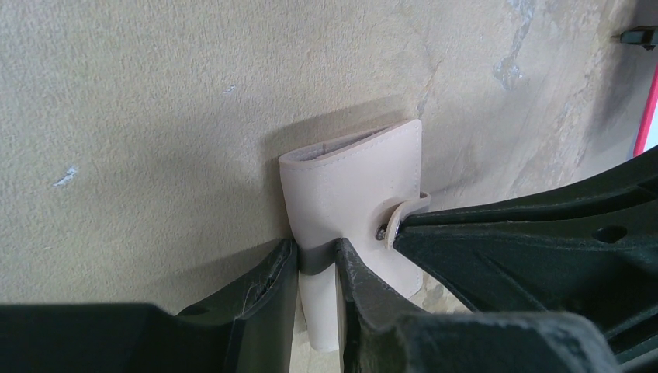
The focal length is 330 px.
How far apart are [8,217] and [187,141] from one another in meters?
0.051

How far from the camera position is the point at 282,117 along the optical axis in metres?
0.130

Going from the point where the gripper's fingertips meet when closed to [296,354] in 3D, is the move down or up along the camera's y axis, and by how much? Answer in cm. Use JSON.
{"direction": "down", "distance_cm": 6.5}

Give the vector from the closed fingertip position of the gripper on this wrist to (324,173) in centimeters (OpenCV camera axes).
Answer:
(0.4, -3.1, -2.0)

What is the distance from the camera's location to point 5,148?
0.281 feet

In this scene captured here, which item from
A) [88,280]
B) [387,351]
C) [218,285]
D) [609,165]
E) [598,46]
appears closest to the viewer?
[387,351]

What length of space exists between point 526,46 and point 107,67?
0.765 ft

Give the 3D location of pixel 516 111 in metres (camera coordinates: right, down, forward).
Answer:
(0.130, -0.056, 0.235)

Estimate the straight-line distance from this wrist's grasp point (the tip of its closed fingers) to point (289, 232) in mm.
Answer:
14

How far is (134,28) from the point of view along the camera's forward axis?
0.093 m

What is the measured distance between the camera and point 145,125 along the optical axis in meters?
0.103

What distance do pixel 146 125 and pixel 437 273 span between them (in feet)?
0.428

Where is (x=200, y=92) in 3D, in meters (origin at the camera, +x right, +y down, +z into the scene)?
(-0.044, -0.032, 0.109)

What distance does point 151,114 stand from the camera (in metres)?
0.103

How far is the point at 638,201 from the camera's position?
12.5 cm

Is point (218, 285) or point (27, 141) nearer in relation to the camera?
point (27, 141)

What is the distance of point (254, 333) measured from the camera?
0.203 ft

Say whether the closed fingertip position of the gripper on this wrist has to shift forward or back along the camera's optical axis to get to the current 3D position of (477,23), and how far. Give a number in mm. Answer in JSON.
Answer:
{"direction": "forward", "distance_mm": 32}

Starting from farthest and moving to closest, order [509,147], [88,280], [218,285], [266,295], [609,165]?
[609,165]
[509,147]
[218,285]
[88,280]
[266,295]

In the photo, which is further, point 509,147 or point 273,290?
point 509,147

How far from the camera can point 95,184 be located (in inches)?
3.93

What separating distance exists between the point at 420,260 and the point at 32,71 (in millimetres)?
150

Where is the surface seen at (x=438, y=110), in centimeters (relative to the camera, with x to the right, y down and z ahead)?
(5.8, -4.4, 18.5)

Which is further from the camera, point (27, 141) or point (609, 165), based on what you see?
point (609, 165)

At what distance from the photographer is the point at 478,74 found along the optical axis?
195 mm

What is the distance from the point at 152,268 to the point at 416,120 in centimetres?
12.8

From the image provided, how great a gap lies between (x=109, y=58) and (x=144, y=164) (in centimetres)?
3.2
